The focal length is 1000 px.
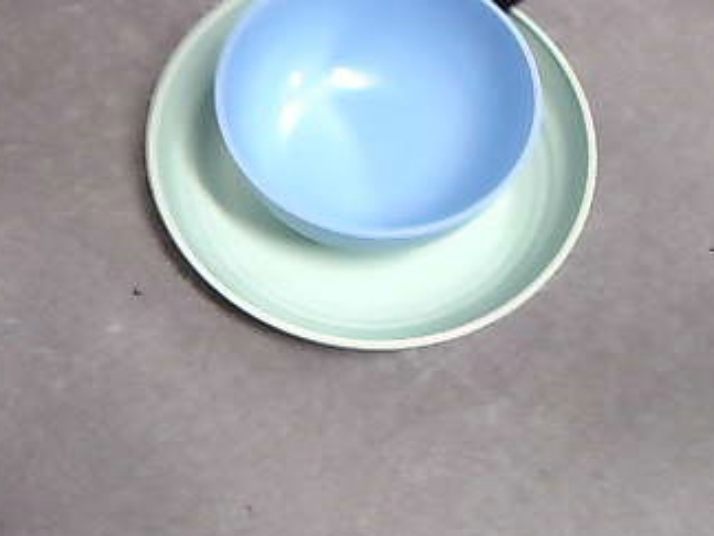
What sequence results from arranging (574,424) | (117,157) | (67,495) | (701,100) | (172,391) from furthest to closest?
1. (701,100)
2. (117,157)
3. (574,424)
4. (172,391)
5. (67,495)

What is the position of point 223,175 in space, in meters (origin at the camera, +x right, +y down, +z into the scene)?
(-0.061, -0.042, 0.462)

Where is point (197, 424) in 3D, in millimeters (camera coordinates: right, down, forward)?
(-66, 64, 404)

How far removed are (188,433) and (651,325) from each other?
223mm

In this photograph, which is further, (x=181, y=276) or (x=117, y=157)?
(x=117, y=157)

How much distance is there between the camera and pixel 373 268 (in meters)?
0.457

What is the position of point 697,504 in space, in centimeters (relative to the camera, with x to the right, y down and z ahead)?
(14.4, 10.1, 42.8)

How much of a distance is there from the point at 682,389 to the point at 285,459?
18.6 centimetres

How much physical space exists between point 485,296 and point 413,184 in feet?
0.206

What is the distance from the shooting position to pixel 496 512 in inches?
16.06

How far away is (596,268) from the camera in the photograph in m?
0.488

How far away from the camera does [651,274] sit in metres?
0.492

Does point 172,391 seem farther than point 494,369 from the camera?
No

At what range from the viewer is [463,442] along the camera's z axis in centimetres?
42.3

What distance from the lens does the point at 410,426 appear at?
1.385ft

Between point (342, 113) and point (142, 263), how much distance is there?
0.401 feet

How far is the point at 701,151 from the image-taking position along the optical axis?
1.788 feet

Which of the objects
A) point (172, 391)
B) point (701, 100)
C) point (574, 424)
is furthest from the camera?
point (701, 100)

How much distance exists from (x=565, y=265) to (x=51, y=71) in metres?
0.267

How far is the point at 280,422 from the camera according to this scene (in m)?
0.412

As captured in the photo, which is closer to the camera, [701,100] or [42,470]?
[42,470]

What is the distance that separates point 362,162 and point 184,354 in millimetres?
128

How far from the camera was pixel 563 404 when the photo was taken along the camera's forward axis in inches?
17.43
